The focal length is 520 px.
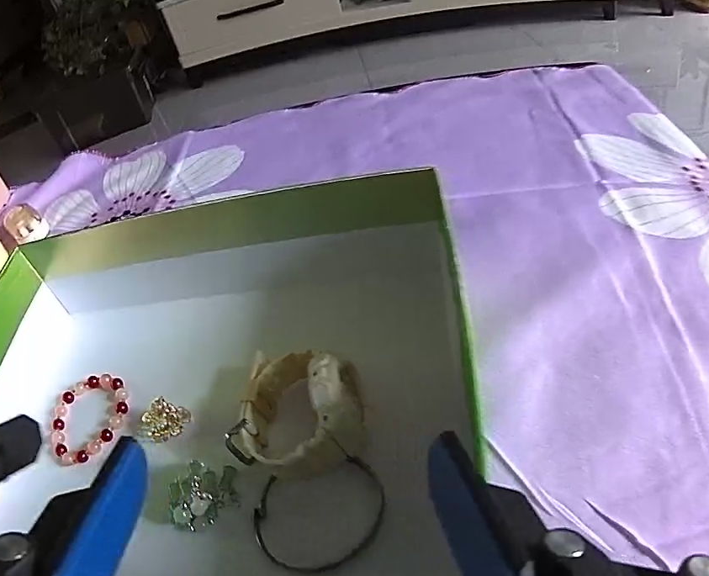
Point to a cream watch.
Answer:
(308,407)

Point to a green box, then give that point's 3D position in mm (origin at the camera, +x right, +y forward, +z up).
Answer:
(463, 302), at (42, 198, -5)

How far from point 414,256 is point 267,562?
187 mm

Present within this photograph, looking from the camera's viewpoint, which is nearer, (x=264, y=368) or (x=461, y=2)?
(x=264, y=368)

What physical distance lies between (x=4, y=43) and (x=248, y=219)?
12.075ft

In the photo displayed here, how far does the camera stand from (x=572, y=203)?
1.106ft

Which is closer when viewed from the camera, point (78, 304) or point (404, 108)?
point (78, 304)

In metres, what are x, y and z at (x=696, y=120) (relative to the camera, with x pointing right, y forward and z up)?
(1.003, 1.201, 0.484)

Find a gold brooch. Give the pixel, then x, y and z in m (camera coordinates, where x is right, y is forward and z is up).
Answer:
(166, 417), at (-0.100, 0.260, -0.070)

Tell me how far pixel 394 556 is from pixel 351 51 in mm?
1828

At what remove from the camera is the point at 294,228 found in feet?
0.959

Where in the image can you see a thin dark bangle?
[320,525]

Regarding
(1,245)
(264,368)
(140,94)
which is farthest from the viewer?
(140,94)

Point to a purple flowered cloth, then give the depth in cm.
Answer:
[678,369], 23.7 cm

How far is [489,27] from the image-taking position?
1732 mm

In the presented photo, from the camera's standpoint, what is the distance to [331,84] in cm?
158.4

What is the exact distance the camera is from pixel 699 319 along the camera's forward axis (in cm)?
25.4

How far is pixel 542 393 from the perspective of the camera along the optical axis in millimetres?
246

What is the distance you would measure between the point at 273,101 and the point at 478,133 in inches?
51.45

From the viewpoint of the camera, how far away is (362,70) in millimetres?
1623

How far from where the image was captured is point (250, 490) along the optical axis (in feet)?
0.767

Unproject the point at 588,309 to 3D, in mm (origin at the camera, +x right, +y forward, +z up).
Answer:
(134, 275, -11)
